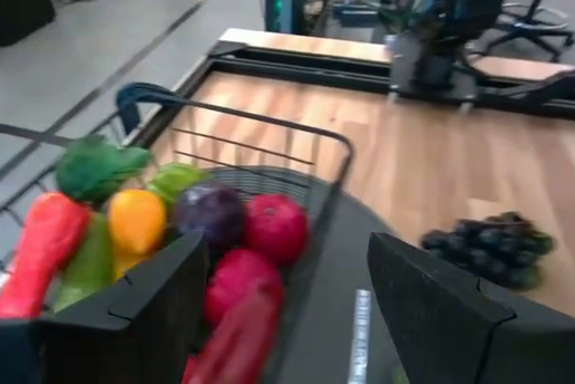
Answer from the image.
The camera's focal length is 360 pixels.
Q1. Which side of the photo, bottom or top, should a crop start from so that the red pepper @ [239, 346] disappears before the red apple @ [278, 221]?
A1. Bottom

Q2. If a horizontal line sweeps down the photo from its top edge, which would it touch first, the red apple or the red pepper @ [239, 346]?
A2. The red apple

